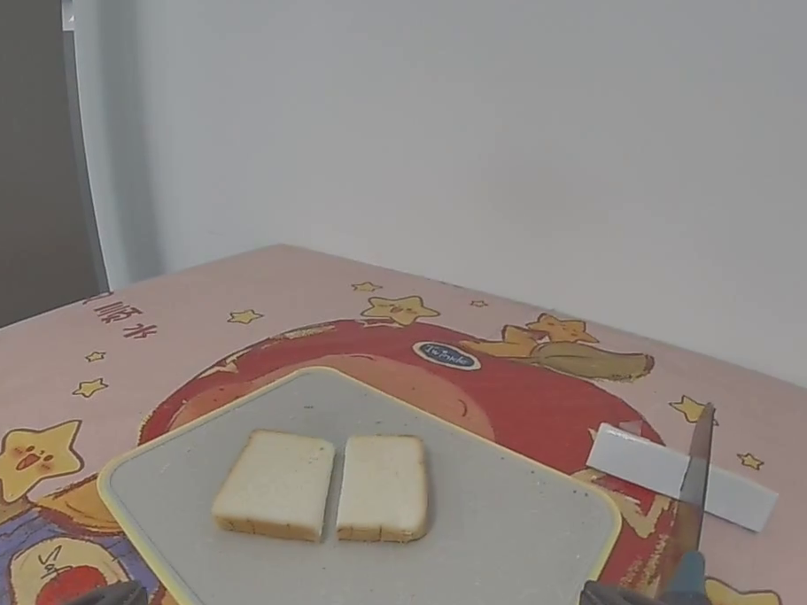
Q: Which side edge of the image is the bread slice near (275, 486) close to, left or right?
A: left
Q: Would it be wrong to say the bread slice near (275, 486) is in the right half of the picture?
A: yes
